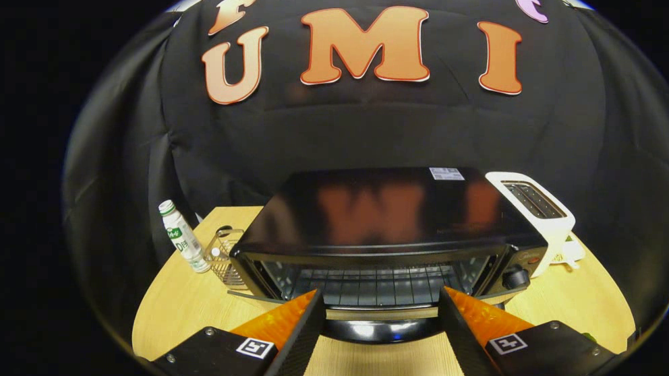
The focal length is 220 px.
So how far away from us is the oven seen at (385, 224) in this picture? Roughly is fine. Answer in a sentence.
The estimated depth of the oven seen at (385, 224) from the camera is 0.19 meters.
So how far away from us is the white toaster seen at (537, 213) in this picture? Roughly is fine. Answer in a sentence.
The estimated depth of the white toaster seen at (537, 213) from the camera is 0.22 meters.
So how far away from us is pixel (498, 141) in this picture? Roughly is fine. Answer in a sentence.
The estimated depth of pixel (498, 141) from the camera is 0.50 meters.
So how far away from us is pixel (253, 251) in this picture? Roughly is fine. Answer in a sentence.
The estimated depth of pixel (253, 251) from the camera is 0.18 meters.
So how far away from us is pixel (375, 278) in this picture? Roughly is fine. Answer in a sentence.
The estimated depth of pixel (375, 278) from the camera is 0.29 meters.
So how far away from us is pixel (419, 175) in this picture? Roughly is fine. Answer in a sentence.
The estimated depth of pixel (419, 175) from the camera is 0.28 meters.
